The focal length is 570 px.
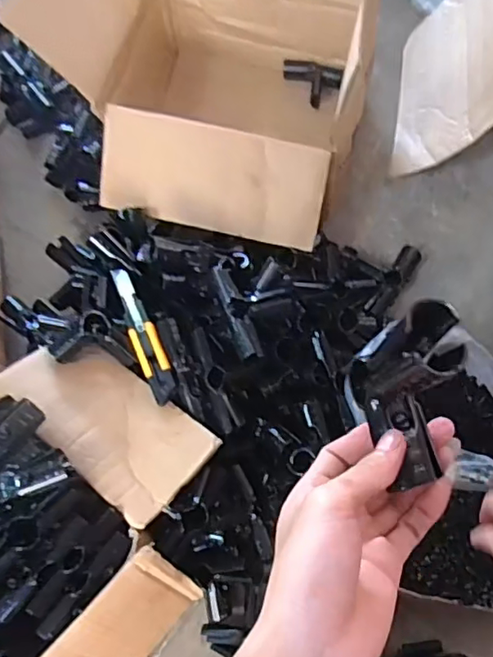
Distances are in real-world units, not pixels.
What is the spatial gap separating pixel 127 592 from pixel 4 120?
0.87m

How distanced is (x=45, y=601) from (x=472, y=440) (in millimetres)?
566

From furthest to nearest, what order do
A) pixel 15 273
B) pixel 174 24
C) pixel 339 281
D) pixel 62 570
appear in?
pixel 174 24 → pixel 15 273 → pixel 339 281 → pixel 62 570

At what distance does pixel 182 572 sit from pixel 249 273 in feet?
1.28

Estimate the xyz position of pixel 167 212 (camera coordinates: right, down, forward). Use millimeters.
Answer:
(-104, -147, 905)

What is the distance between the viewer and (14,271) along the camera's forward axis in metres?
0.99

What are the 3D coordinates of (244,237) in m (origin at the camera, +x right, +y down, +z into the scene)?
(0.005, -0.117, 0.887)

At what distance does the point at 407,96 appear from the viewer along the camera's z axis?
106.8 cm

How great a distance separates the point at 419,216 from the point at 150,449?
0.59 m

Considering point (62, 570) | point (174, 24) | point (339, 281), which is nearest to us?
point (62, 570)

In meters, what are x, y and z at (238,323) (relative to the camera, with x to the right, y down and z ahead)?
(-0.006, 0.003, 0.717)

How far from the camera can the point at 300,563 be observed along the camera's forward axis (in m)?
0.24

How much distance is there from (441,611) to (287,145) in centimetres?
65.4

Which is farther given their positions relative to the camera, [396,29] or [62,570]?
[396,29]

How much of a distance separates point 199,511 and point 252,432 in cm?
12.5

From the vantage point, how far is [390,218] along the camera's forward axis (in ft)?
3.19

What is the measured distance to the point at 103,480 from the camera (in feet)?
2.16

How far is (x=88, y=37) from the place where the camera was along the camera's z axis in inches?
36.78

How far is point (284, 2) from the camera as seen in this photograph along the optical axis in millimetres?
1044

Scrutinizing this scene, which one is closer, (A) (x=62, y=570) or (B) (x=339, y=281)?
(A) (x=62, y=570)

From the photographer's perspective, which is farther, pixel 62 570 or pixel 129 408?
pixel 129 408

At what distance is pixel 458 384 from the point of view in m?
0.77

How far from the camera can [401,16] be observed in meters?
1.17
